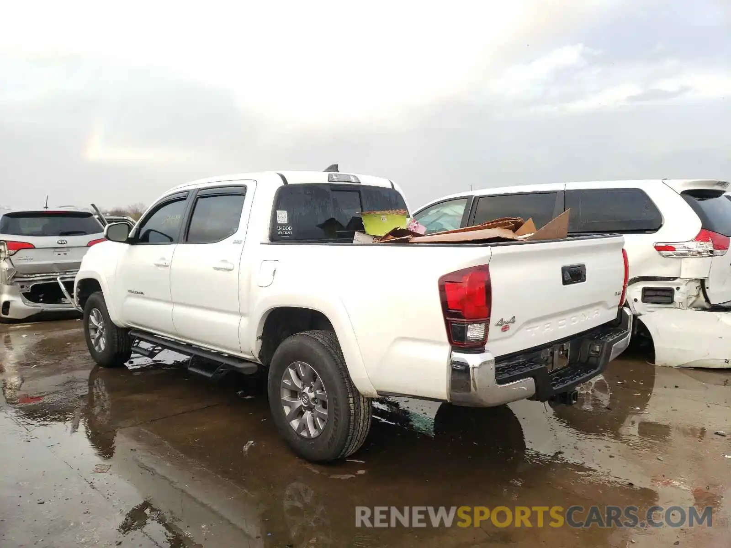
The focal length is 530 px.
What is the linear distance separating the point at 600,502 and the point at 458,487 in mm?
770

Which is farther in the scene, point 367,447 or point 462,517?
point 367,447

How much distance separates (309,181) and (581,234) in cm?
327

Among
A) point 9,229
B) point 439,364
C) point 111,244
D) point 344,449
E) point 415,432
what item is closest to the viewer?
point 439,364

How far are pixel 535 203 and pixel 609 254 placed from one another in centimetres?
294

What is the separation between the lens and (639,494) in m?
2.99

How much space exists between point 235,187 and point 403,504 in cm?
261

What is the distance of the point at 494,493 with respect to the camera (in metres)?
3.03

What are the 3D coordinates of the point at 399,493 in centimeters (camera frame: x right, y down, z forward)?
(20, 126, 304)

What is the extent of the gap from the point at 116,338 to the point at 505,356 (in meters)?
4.30

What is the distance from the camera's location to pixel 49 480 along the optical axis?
10.7ft

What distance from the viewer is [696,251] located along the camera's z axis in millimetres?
5141

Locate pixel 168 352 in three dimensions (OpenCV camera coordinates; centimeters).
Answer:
(-242, 96, 651)

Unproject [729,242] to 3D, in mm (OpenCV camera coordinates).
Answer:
(3627, -312, 5273)

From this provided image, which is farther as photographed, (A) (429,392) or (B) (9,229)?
(B) (9,229)

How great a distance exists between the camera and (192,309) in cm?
429

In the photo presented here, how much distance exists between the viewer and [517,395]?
9.09 feet

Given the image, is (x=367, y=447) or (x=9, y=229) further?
(x=9, y=229)

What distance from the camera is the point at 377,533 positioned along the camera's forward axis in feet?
8.81

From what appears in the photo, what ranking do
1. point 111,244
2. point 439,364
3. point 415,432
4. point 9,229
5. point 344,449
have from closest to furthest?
1. point 439,364
2. point 344,449
3. point 415,432
4. point 111,244
5. point 9,229

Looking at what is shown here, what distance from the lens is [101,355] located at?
570cm

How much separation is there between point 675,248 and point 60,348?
718 centimetres

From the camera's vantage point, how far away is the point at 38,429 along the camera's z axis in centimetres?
406
